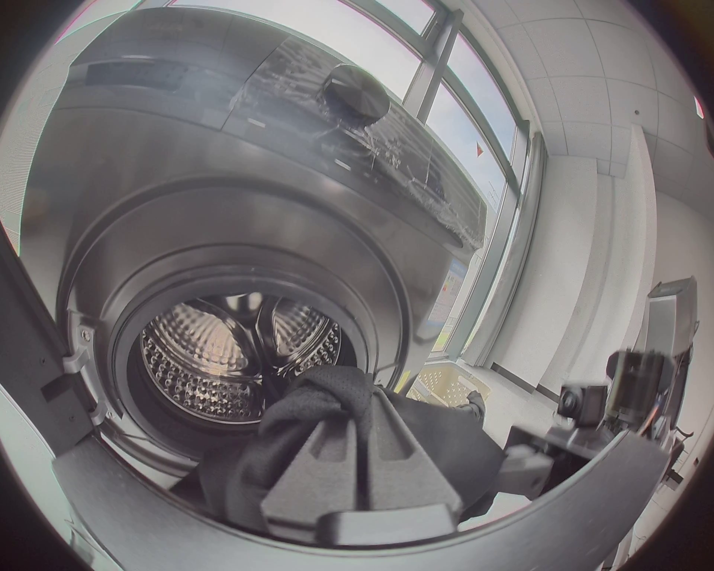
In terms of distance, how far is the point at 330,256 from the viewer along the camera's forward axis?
7.19 inches

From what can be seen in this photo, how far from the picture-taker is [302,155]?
0.421 feet

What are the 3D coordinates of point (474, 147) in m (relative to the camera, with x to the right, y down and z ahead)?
(0.924, -1.081, 1.149)

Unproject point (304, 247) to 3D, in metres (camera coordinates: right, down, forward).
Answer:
(-0.046, -0.034, 0.168)

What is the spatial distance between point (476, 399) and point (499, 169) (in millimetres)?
1981

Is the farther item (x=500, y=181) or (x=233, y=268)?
(x=500, y=181)

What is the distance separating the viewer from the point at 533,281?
5.257 feet

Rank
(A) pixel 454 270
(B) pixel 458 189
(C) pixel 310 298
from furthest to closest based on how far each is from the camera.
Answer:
(A) pixel 454 270
(B) pixel 458 189
(C) pixel 310 298

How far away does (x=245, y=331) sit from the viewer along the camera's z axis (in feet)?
1.423

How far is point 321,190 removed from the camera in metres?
0.147

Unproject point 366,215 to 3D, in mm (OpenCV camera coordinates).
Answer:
(10, -66, 176)

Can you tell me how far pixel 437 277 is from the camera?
26.5cm

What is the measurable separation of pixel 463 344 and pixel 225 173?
2.154 m

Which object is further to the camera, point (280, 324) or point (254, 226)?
point (280, 324)

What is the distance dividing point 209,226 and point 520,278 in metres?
2.482

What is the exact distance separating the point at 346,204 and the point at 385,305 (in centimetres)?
13.2

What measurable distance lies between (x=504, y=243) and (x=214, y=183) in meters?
2.210

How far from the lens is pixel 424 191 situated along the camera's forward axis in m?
0.191

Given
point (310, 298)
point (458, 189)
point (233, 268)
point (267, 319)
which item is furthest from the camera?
point (267, 319)

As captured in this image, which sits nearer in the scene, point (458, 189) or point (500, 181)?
point (458, 189)

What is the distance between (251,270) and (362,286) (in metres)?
0.115

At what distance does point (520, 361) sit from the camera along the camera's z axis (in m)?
1.623

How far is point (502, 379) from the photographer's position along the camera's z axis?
1686 millimetres
